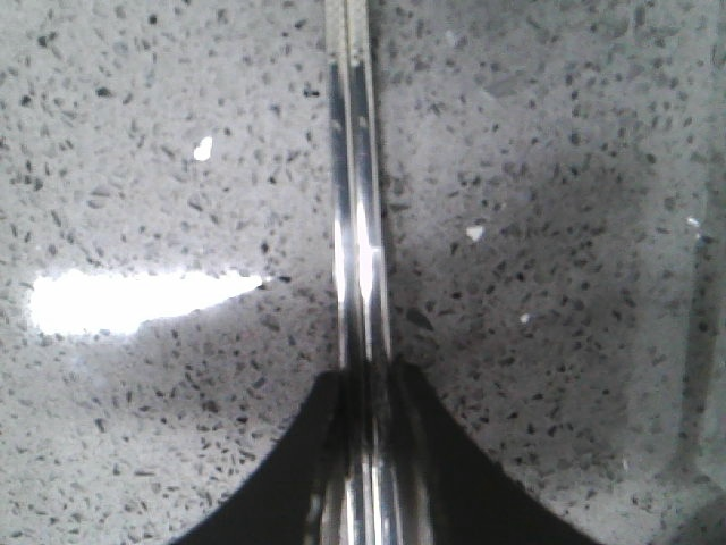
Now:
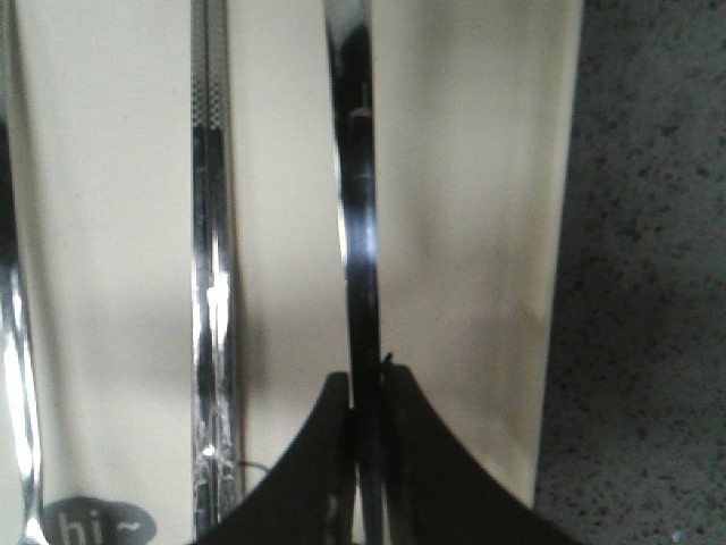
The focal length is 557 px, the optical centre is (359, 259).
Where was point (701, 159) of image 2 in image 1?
[90, 76]
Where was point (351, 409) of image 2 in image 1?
on the gripper
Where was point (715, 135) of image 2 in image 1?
[102, 42]
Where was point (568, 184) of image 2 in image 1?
out of view
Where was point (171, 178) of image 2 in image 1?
out of view
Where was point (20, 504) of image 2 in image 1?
out of view
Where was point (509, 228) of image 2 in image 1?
out of view
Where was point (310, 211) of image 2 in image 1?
out of view
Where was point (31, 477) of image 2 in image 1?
out of view
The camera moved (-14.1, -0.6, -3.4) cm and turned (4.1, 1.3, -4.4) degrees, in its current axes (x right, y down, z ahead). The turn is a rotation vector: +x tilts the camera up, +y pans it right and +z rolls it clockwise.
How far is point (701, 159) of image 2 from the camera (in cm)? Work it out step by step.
Match in image 1: (90, 76)
Lens distortion: small
With the camera's turn undone = (90, 76) rotated by (-4.1, -1.3, 4.4) degrees = (94, 97)
Disparity in x = 94 − 701 = -607 px
Pixels from centre = 94 − 359 = -265 px
Depth = (focal length × move right − pixels from centre × move ahead) / disparity = (557 × (-14.1) − (-265) × (-3.4)) / (-607) = (-7853.7 − 901) / (-607) = -8754.7 / (-607) = 14.4 cm
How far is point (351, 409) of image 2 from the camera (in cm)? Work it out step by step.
Match in image 1: it moves with the camera, so can't triangulate
Depth by eye ≈ 9.8 cm
